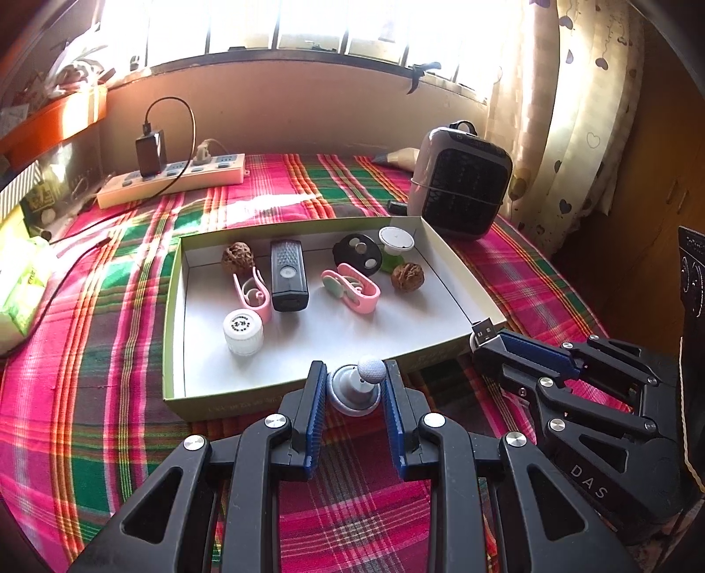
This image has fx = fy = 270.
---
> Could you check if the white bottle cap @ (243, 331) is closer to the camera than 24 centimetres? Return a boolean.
true
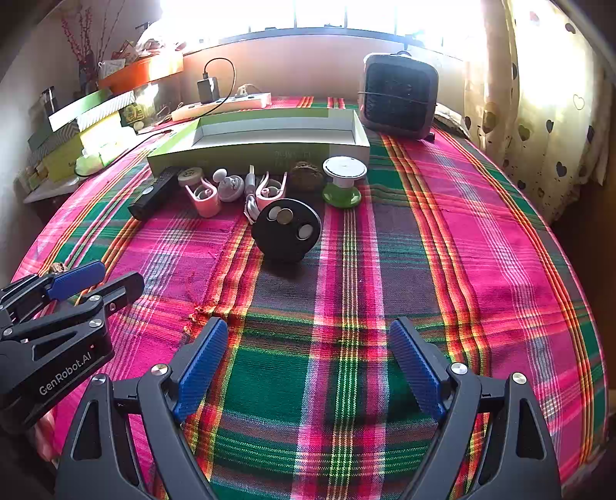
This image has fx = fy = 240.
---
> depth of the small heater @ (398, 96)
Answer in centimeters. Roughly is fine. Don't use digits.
twenty-six centimetres
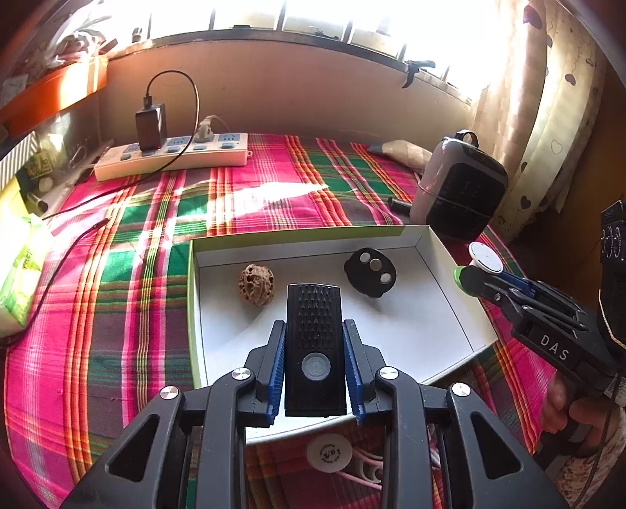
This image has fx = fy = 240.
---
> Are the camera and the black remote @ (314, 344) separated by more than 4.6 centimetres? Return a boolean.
true
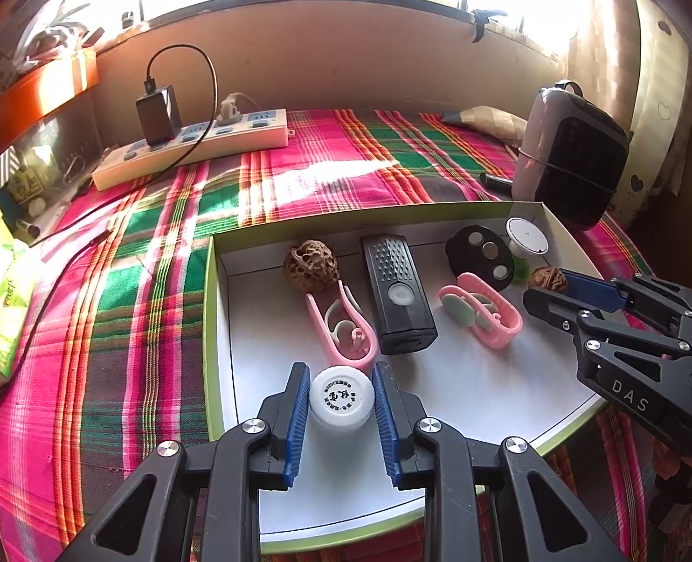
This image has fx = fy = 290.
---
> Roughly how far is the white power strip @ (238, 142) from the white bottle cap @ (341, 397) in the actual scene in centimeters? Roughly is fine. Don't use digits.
twenty-eight centimetres
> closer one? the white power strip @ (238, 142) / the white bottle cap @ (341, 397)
the white bottle cap
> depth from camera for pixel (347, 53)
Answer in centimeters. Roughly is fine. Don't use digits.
thirty-seven centimetres
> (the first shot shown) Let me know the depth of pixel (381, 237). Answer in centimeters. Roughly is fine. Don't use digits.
twenty-four centimetres
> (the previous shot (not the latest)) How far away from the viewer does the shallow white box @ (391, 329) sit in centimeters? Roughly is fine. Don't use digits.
twenty centimetres
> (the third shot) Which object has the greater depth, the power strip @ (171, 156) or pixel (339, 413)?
the power strip @ (171, 156)
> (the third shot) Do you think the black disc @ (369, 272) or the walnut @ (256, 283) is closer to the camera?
the walnut
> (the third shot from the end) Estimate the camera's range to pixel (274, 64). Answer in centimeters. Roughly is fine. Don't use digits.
fifty-one centimetres
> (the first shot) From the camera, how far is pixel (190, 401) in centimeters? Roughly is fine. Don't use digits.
eleven centimetres
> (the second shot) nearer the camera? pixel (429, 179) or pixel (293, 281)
pixel (293, 281)
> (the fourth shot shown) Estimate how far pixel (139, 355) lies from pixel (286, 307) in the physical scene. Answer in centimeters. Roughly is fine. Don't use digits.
nine centimetres
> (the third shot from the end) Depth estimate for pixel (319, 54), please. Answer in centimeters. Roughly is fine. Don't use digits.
forty-eight centimetres
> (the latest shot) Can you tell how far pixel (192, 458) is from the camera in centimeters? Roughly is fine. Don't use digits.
six centimetres
